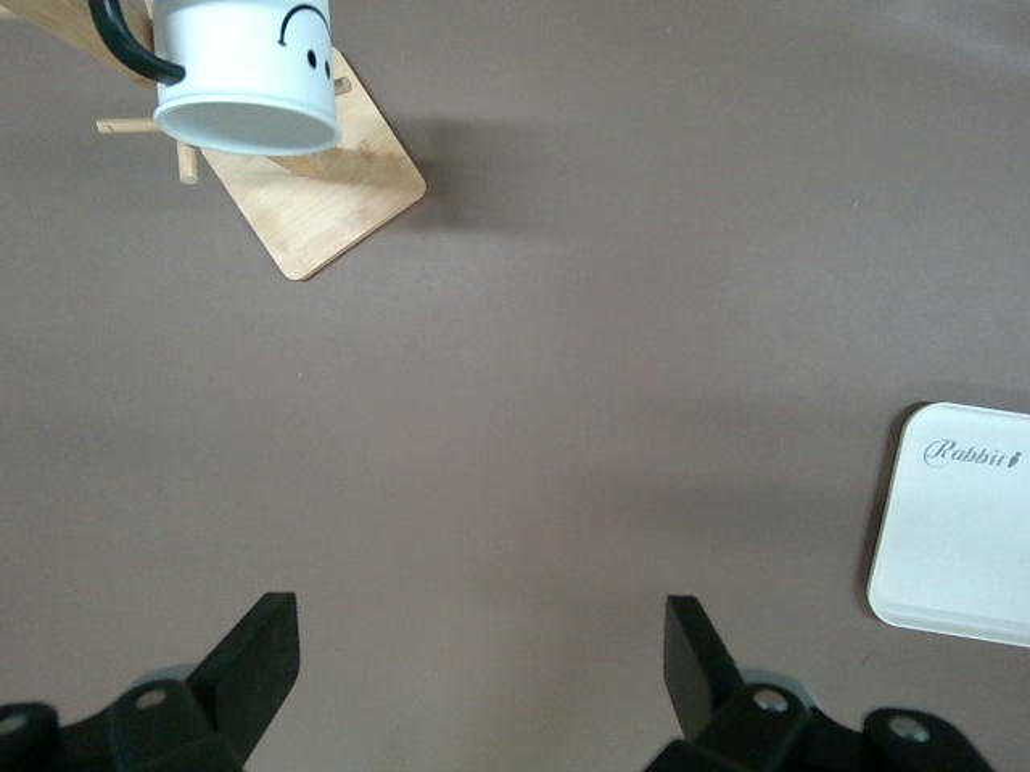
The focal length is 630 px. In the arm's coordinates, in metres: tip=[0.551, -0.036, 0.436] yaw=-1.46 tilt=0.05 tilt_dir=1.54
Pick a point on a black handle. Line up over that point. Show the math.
Black handle: pixel (137, 57)
Going straight down, the gripper lands at: (534, 419)
Error right in the picture ≈ -0.167 m
Error up in the picture ≈ 0.210 m
Picture right, in the arm's axes = (cos(yaw), sin(yaw)) = (cos(-1.46), sin(-1.46)) = (0.111, -0.994)
Picture up, in the arm's axes = (-sin(yaw), cos(yaw)) = (0.994, 0.111)
Move = error right × picture right + error up × picture up = -0.167 × (0.111, -0.994) + 0.210 × (0.994, 0.111) = (0.190, 0.189) m
Goal = tip + move = (0.551, -0.036) + (0.190, 0.189) = (0.741, 0.153) m
Length of the move = √(0.190² + 0.189²) = 0.268 m
Lined up to begin with (within 0.02 m)? 0.268 ≥ 0.02, so no
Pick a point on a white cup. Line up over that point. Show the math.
White cup: pixel (242, 68)
Going straight down, the gripper lands at: (534, 419)
Error right in the picture ≈ -0.128 m
Error up in the picture ≈ 0.211 m
Picture right, in the arm's axes = (cos(yaw), sin(yaw)) = (cos(-1.46), sin(-1.46)) = (0.111, -0.994)
Picture up, in the arm's axes = (-sin(yaw), cos(yaw)) = (0.994, 0.111)
Move = error right × picture right + error up × picture up = -0.128 × (0.111, -0.994) + 0.211 × (0.994, 0.111) = (0.196, 0.151) m
Goal = tip + move = (0.551, -0.036) + (0.196, 0.151) = (0.747, 0.115) m
Length of the move = √(0.196² + 0.151²) = 0.247 m
Lined up to begin with (within 0.02 m)? 0.247 ≥ 0.02, so no
